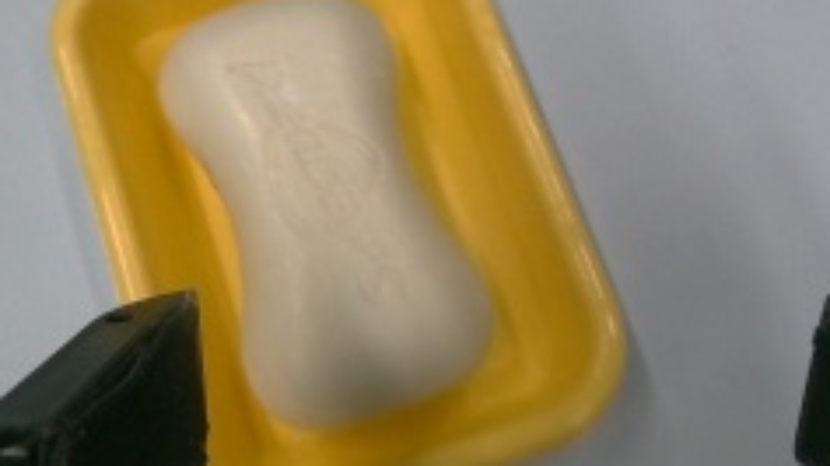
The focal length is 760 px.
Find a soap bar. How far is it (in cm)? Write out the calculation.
Position in the image: (369, 310)
Edge pixels: (257, 3), (392, 408)
Size in pixels = sqrt((392 - 257)^2 + (408 - 3)^2) = 427 px
Actual size ≈ 8.6 cm
Distance from the camera = focal length * actual size / size in pixels = 760 * 8.6 / 427 = 15.3 cm
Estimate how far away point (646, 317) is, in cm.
19.0
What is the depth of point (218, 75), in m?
0.150
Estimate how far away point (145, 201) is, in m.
0.158
